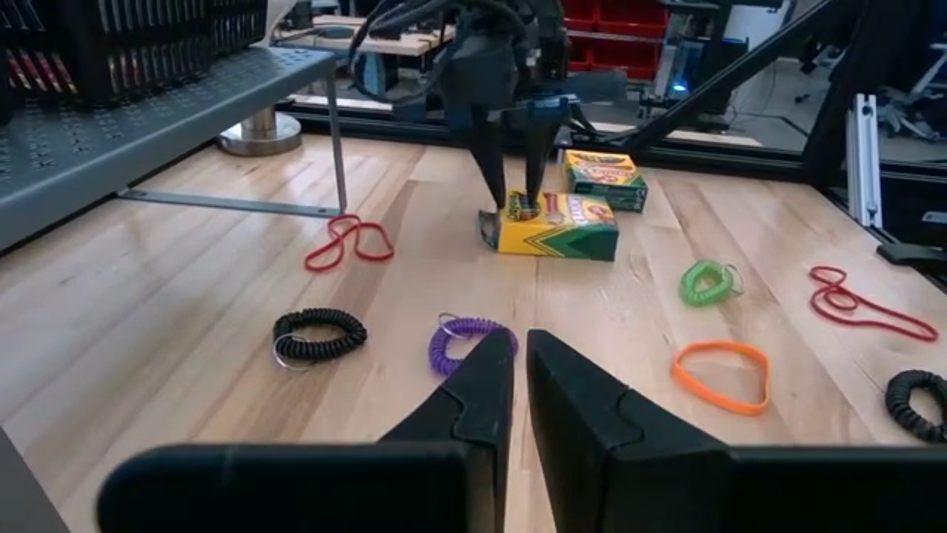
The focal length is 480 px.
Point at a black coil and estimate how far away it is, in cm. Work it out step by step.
Position in the image: (314, 353)
Endpoints: (274, 335), (366, 335)
Apparent size = 366 - 274 = 92 px
Actual size ≈ 5.4 cm
Distance from the camera = focal length × actual size / apparent size = 480 × 5.4 / 92 = 28.2 cm
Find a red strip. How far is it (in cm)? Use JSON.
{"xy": [833, 296], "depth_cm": 37.2}
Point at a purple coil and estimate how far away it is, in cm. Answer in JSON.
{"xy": [462, 326], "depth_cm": 30.4}
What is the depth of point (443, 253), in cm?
38.8
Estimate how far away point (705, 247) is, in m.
0.427
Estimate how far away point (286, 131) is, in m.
0.570
